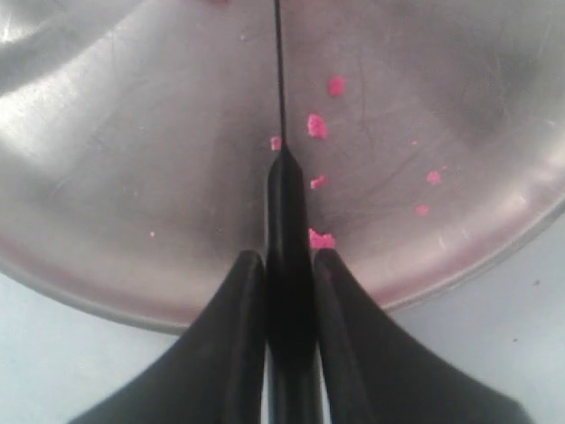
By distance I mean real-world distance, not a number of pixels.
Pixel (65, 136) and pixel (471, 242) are 12.9 centimetres apart.
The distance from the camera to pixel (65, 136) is 13.5 centimetres.
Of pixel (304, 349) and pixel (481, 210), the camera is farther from pixel (481, 210).
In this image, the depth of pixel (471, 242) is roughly 14.1 centimetres.
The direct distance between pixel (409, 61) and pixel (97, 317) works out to 12.7 centimetres.
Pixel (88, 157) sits 13.6 centimetres from the camera.
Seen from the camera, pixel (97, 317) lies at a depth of 14.4 centimetres.
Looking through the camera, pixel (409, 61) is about 13.6 centimetres away.
